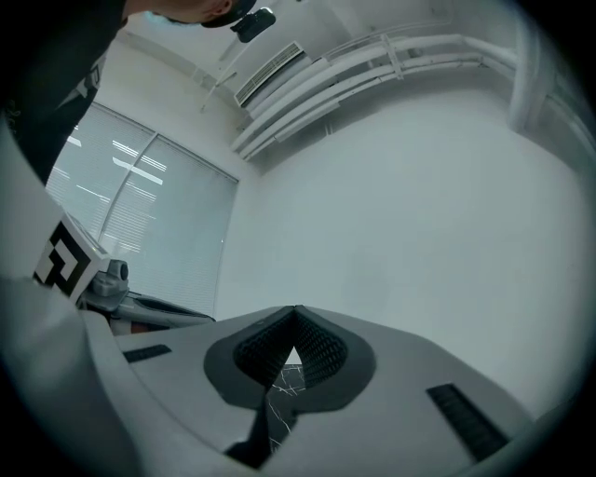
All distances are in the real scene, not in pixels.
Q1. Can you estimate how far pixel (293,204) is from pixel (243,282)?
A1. 3.1 feet

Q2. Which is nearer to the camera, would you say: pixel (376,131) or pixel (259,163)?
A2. pixel (376,131)

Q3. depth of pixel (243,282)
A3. 4.5 feet

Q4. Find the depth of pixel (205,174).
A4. 4.3 feet

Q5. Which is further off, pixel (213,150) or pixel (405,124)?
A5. pixel (213,150)

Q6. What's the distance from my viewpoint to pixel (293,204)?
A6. 4.1 feet

